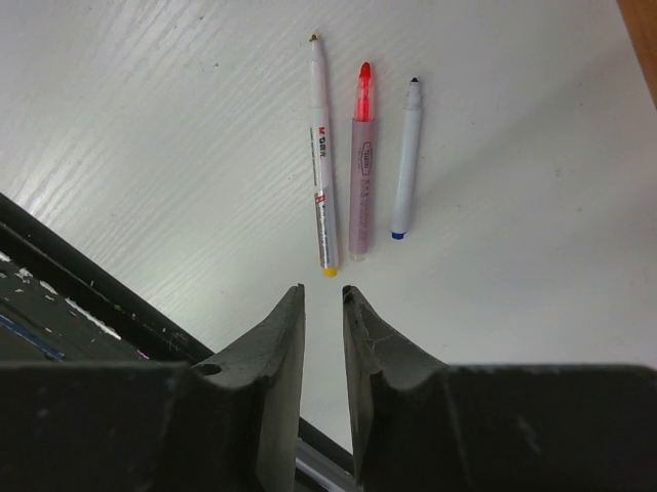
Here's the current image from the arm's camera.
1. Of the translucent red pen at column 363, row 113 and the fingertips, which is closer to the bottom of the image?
The fingertips are nearer the bottom of the image than the translucent red pen at column 363, row 113.
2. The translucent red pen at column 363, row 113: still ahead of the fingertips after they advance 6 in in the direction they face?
Nope
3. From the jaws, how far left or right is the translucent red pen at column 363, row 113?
Best guess: 19 mm to the right.
